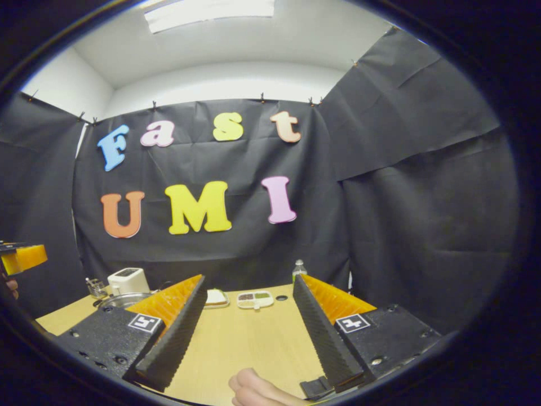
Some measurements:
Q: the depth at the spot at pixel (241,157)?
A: About 110.0 centimeters.
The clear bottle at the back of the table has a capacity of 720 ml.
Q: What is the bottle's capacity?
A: The bottle's capacity is 720 ml.
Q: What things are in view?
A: Colourful letters, black curtains, table, gripper jaws, hand, bottle, tray
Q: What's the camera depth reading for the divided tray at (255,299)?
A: About 71.3 centimeters.
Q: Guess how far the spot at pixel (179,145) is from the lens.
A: About 99.1 centimeters.
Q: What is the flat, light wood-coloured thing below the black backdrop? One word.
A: Table
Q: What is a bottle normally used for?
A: It is used for holding and pouring liquids.
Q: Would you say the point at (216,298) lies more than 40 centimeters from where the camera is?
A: Yes.
